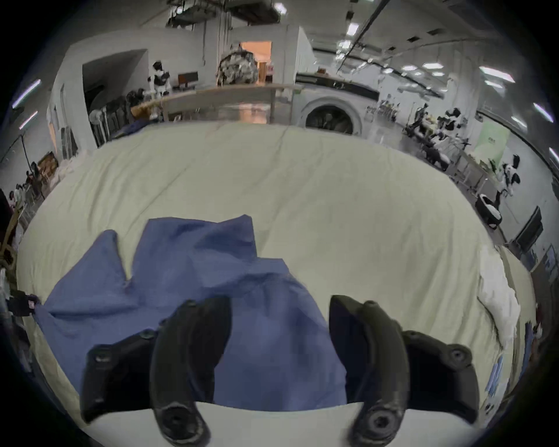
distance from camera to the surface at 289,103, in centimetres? 96.4 cm
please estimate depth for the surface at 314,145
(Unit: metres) 0.461 m
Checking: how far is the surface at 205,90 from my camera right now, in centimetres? 60.6 cm
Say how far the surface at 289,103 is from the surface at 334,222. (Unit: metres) 1.103 m
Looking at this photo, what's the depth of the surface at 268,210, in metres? 0.260 m
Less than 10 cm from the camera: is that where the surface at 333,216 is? no
